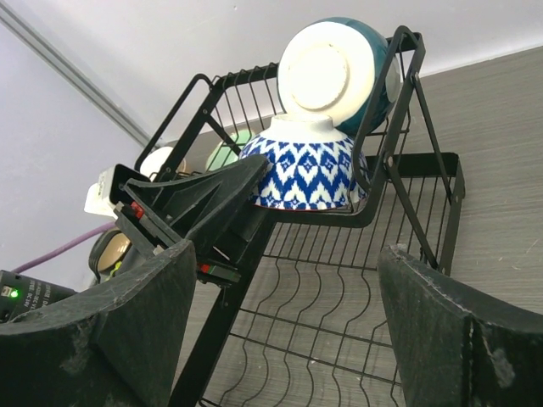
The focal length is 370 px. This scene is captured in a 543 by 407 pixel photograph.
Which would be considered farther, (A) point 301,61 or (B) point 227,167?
(A) point 301,61

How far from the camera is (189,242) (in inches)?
5.72

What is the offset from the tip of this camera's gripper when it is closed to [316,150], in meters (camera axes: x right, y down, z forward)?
(0.025, -0.057, 0.108)

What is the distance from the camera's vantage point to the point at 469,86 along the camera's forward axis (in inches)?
22.91

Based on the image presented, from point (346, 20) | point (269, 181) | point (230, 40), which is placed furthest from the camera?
point (230, 40)

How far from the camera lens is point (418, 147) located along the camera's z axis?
56.7 cm

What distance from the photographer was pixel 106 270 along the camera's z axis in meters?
0.742

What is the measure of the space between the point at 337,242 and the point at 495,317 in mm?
455

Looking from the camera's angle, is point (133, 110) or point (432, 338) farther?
point (133, 110)

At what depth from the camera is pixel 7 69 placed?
81.2 centimetres

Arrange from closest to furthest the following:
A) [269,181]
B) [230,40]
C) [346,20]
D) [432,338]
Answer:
[432,338] < [269,181] < [346,20] < [230,40]

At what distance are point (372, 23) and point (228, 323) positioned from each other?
0.550 m

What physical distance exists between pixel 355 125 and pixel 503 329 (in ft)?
0.886

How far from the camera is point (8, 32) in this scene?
82.0 centimetres

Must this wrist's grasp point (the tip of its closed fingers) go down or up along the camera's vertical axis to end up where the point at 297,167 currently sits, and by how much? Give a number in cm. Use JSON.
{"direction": "up", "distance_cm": 4.5}

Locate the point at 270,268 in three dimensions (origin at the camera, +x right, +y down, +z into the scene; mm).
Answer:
(-1, 102, 577)

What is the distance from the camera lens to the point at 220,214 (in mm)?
245

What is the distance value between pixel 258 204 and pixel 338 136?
3.12 inches

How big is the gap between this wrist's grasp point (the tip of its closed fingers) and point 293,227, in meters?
0.457

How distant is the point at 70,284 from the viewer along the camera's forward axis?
0.881 metres

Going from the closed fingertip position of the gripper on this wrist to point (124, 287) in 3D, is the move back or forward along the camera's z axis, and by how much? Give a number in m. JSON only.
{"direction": "back", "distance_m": 0.052}

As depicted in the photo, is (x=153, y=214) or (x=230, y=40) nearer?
(x=153, y=214)

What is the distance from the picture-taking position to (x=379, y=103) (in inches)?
11.92

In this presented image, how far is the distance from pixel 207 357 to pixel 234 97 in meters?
0.580

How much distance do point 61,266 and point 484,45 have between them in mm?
978

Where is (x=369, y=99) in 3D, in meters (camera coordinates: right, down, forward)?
(0.074, -0.078, 0.271)

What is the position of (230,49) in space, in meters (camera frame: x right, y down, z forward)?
(-0.082, -0.313, 0.753)
